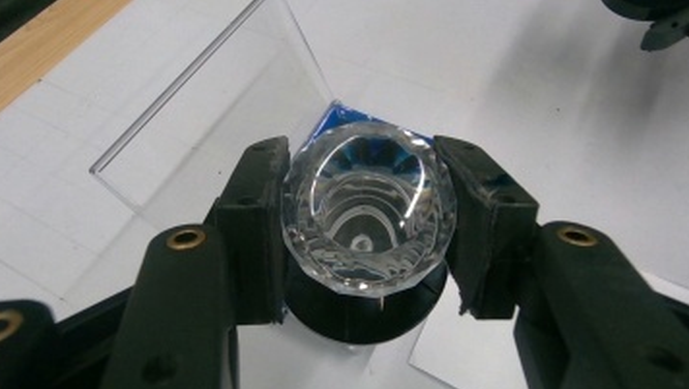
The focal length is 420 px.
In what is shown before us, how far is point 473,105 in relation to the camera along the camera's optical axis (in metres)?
0.298

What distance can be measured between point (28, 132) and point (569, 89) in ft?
1.289

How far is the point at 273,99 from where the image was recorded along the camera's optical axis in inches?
12.12

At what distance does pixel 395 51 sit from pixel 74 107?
0.813 feet

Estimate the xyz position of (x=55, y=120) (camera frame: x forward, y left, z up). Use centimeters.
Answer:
(30.6, 21.3, 5.4)

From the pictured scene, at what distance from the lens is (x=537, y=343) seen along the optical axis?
7.7 centimetres

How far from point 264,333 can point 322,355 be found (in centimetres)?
3.3

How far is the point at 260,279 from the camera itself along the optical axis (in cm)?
8.5

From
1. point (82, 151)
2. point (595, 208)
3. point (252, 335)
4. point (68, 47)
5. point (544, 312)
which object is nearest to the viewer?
point (544, 312)

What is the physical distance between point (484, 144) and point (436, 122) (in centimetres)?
3.6

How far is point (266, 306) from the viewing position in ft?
0.286

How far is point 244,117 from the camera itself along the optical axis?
30.0cm

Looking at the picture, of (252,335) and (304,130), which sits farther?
(304,130)

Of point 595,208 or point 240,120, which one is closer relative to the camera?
point 595,208

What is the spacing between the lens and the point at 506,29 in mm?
337

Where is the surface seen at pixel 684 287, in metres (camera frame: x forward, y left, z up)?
(0.228, -0.185, -0.051)

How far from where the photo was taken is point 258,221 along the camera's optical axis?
0.266 feet
